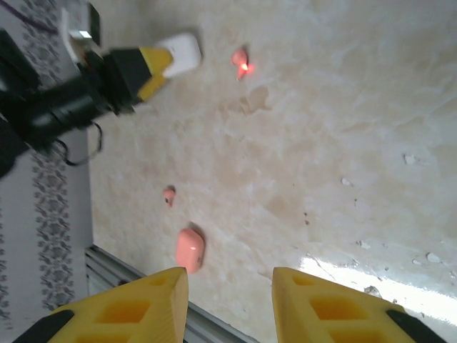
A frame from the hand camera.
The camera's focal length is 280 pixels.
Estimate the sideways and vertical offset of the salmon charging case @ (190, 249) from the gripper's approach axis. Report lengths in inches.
It's 2.0 in to the left and 7.1 in down.
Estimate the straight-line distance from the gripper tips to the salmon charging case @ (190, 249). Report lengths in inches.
I estimate 11.6 in.
